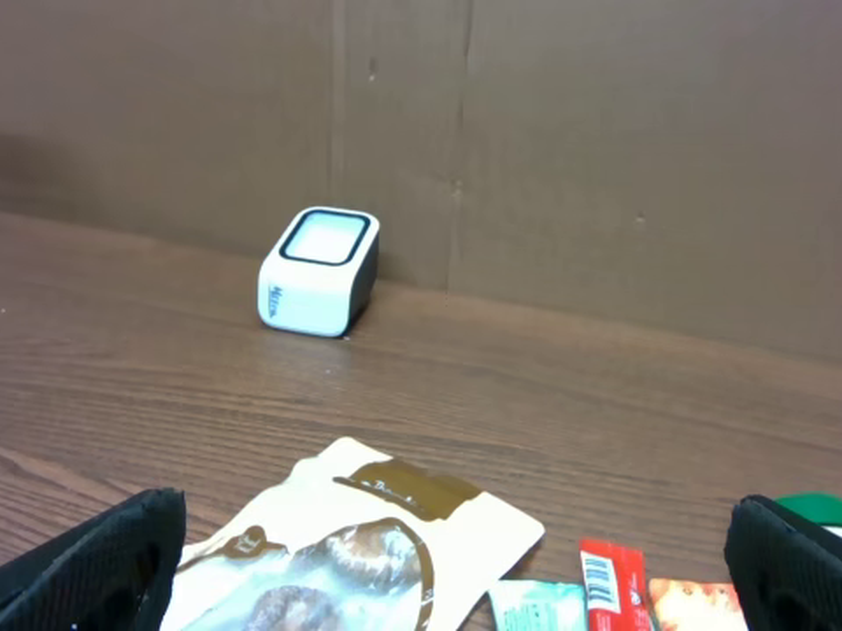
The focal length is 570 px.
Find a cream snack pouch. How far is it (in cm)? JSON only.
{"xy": [371, 545], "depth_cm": 28.4}
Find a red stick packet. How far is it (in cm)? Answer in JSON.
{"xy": [613, 567], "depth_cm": 27.6}
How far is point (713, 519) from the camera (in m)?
0.354
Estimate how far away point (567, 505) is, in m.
0.355
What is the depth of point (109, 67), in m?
0.667
